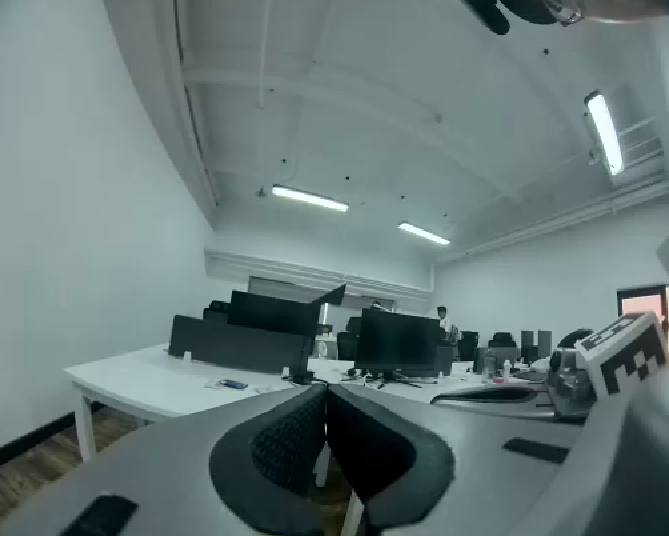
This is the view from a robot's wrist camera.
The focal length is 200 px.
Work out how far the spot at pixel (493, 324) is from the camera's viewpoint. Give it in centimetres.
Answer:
The spot at pixel (493, 324) has a depth from the camera of 318.4 centimetres.
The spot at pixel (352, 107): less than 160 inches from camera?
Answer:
yes
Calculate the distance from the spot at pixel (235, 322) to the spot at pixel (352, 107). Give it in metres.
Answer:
The spot at pixel (352, 107) lies at a distance from the spot at pixel (235, 322) of about 2.546 metres.
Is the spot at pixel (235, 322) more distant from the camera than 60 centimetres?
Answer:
yes
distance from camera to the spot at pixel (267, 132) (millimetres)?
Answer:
The camera sees the spot at pixel (267, 132) at a depth of 2545 millimetres.
